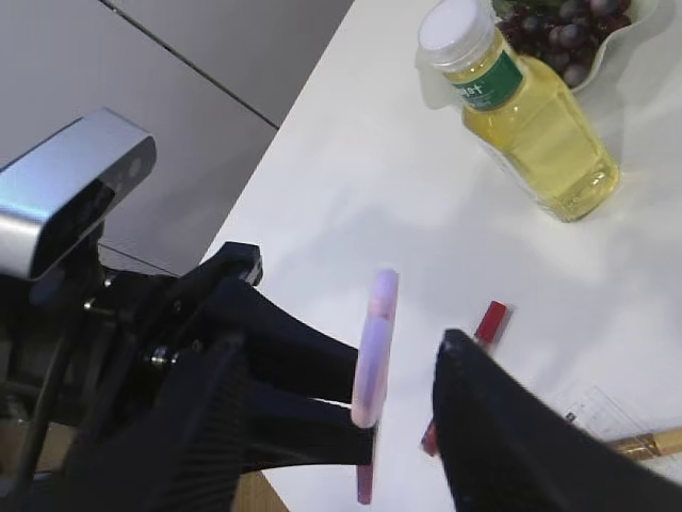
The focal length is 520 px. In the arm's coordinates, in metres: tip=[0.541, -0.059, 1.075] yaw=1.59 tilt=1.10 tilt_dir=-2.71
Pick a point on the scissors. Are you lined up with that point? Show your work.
Scissors: pixel (374, 342)
Going straight down, the gripper lands at: (633, 462)
Gap right in the image ≈ -0.009 m
Gap up in the image ≈ 0.010 m
Image right, in the arm's axes = (cos(yaw), sin(yaw)) = (cos(1.59), sin(1.59)) = (-0.019, 1.000)
Image up, in the arm's axes = (-sin(yaw), cos(yaw)) = (-1.000, -0.019)
Move = gap right · image right + gap up · image up = -0.009 · (-0.019, 1.000) + 0.010 · (-1.000, -0.019) = (-0.010, -0.009) m
Goal = tip + move = (0.541, -0.059) + (-0.010, -0.009) = (0.531, -0.068) m
Distance to move = √((-0.010)² + (-0.009)²) = 0.013 m
Lined up (within 0.02 m)? 0.013 < 0.02, so yes
